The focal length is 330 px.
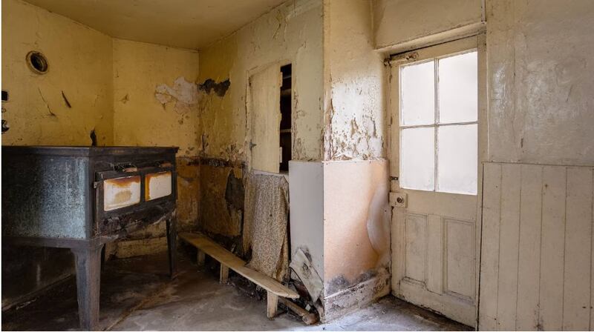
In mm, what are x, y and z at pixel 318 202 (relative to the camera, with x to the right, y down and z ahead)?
(153, 257, 2311)

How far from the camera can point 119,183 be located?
2.25 meters

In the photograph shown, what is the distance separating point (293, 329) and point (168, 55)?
3.21m

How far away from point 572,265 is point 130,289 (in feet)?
10.1

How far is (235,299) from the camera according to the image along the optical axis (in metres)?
2.65

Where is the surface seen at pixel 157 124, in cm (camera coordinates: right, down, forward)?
(-159, -47, 376)

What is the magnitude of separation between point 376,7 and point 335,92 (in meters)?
0.80

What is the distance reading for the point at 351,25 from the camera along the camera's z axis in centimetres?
241

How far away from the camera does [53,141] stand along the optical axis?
2.83 metres

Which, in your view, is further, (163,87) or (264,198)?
(163,87)

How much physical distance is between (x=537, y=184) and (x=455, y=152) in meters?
0.58

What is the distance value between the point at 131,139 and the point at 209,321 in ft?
7.37

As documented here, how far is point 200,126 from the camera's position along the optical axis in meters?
3.99

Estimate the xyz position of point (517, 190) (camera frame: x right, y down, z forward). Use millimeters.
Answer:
(1231, 139, 1846)

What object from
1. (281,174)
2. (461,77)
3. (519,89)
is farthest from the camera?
(281,174)

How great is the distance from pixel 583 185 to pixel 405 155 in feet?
3.66

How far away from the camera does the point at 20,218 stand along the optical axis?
2133 mm

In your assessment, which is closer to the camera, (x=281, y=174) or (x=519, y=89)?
(x=519, y=89)

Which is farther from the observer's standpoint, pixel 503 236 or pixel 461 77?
pixel 461 77

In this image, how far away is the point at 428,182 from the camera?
244 centimetres

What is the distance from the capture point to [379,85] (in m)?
2.60

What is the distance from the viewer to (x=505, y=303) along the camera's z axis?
1892mm

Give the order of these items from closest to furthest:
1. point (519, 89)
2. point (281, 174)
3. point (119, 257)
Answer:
1. point (519, 89)
2. point (281, 174)
3. point (119, 257)
